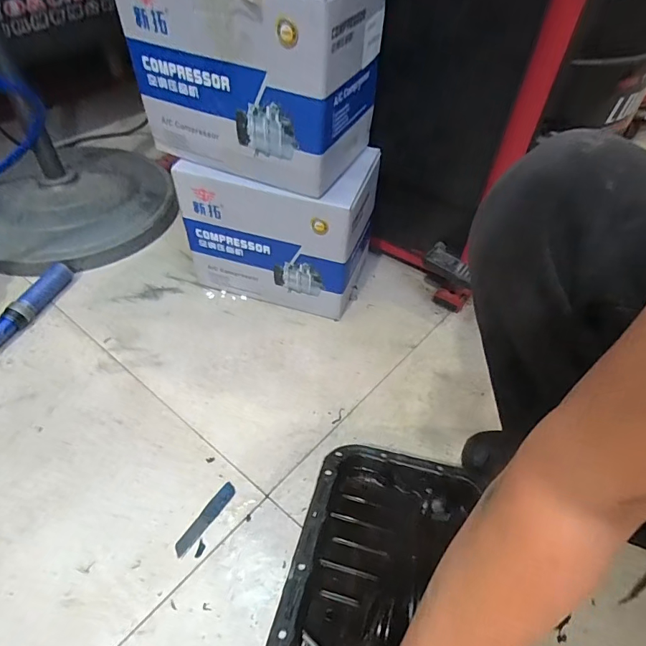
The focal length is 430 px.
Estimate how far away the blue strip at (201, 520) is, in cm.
53.0
